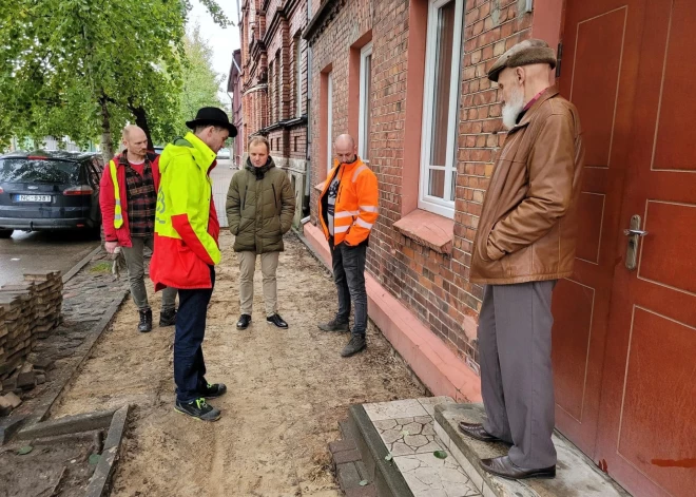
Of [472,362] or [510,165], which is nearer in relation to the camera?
[510,165]

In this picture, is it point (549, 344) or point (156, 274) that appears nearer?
point (549, 344)

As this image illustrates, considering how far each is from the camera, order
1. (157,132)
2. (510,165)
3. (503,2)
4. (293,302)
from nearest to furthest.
1. (510,165)
2. (503,2)
3. (293,302)
4. (157,132)

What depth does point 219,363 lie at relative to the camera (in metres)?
4.34

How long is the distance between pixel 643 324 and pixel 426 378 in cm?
194

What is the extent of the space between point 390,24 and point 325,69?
3.77 metres

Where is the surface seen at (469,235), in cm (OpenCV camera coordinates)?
(82, -9, 329)

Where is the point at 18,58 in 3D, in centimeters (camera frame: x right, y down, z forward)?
(-481, -277, 714)

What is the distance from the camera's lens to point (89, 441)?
125 inches

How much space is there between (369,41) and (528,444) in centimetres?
532

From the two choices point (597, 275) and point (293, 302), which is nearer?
point (597, 275)

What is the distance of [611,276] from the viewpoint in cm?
224

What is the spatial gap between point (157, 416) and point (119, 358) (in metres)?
1.24

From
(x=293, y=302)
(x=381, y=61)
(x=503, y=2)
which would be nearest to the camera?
(x=503, y=2)

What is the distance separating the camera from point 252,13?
2039cm

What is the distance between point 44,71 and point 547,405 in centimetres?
839

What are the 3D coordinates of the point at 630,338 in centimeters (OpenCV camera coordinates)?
(123, 39, 214)

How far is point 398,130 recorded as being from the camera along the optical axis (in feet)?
15.2

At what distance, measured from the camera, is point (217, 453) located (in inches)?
121

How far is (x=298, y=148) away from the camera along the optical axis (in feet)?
36.7

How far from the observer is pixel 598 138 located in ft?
7.55

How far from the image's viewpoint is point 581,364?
2.44m

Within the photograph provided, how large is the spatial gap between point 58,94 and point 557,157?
8417mm
